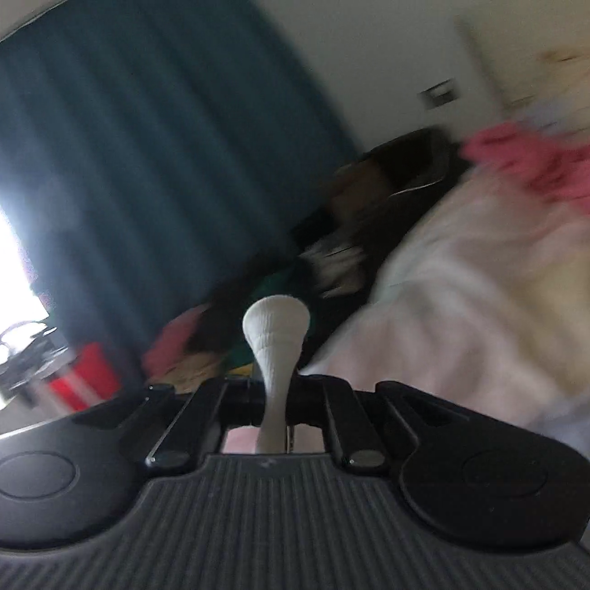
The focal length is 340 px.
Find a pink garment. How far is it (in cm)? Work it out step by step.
Pixel: (167, 351)
Endpoints: (147, 376), (200, 305)
Size in the image = sqrt((200 - 147)^2 + (376 - 305)^2) = 89 px
Real size: about 37.1 cm
Depth = focal length * real size / size in the image = 340 * 37.1 / 89 = 141.7 cm
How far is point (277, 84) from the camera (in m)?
1.572
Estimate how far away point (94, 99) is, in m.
1.276
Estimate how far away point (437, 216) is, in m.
0.567
